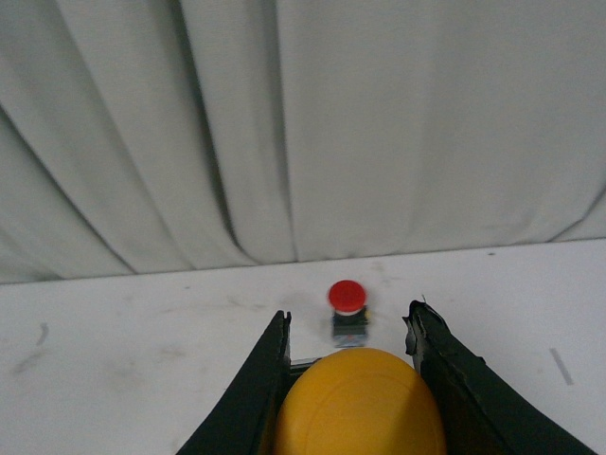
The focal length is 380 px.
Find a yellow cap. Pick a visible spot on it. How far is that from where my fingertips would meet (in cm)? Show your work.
Where the fingertips would meet: pixel (333, 316), depth ≈ 10.0 cm
Yellow cap: pixel (360, 406), depth ≈ 7.3 cm
Ahead = object depth - fingertip depth = 7.3 - 10.0 = -2.7 cm
Right of the fingertips ≈ 0.3 cm
Down from the fingertips ≈ 1.2 cm
Straight-line distance = √(ahead² + right² + down²) = √((-2.7)² + 0.3² + 1.2²) = 3.0 cm
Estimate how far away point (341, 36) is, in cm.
28.1
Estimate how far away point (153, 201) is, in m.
0.40
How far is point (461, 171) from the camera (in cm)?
38.1
